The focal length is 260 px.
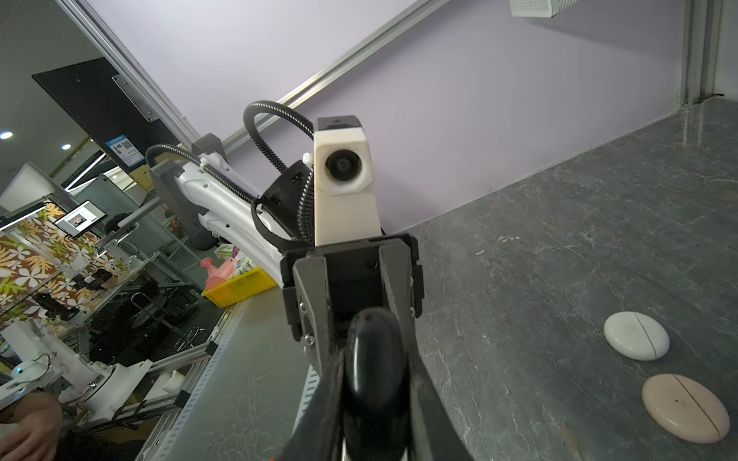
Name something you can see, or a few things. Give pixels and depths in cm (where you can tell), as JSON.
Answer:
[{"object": "pink case", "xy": [685, 406]}, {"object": "white case", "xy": [635, 336], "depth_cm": 27.6}]

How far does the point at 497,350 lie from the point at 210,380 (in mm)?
665

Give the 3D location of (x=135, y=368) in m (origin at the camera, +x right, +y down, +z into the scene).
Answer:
(-0.734, 0.427, 0.800)

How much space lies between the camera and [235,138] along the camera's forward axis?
2.047 feet

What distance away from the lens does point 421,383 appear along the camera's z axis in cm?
7.6

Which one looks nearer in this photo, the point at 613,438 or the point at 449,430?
the point at 449,430

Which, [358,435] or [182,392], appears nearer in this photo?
[358,435]

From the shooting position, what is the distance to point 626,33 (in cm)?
49.0

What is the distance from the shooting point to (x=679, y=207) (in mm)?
367

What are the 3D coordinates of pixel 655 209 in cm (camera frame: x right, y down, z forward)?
(41.7, -1.6, 38.2)

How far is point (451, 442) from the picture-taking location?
58 millimetres

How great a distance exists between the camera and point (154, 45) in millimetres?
559

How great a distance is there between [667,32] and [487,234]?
48.4cm

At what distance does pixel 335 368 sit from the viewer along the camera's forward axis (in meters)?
0.083

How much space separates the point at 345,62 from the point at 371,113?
4.32 inches

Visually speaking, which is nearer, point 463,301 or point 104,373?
point 463,301

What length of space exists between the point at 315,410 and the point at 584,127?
735 mm

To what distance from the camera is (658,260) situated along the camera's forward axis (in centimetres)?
33.3
